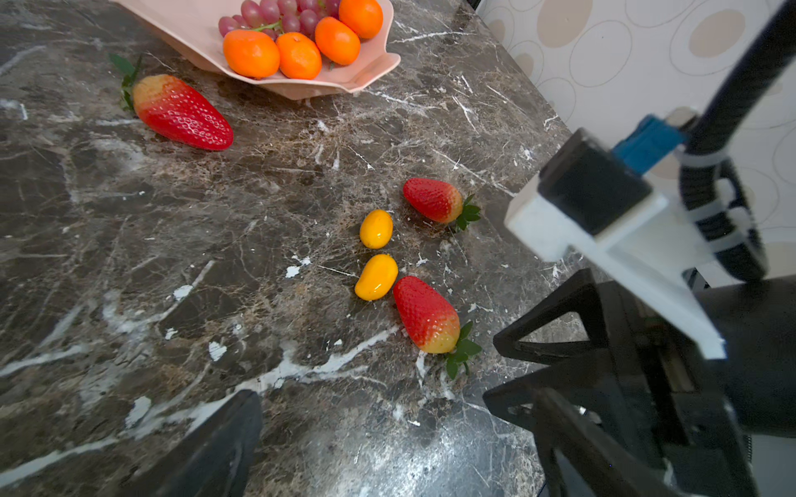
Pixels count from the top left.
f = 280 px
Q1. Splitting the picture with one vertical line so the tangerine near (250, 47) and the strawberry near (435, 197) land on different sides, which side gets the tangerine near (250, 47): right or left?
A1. left

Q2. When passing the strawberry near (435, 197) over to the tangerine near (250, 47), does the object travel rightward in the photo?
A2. no

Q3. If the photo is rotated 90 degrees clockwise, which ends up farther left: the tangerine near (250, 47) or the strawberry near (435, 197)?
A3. the strawberry

